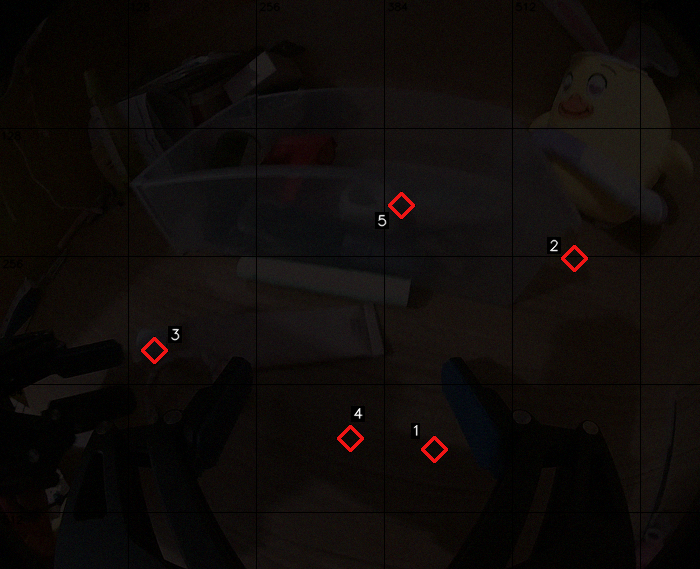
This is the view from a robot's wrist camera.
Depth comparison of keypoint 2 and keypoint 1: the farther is keypoint 2.
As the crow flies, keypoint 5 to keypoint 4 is 10.6 centimeters.
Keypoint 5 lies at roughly 10.7 centimeters from the camera.
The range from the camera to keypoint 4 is 11.3 centimeters.
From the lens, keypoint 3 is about 12.5 centimeters away.
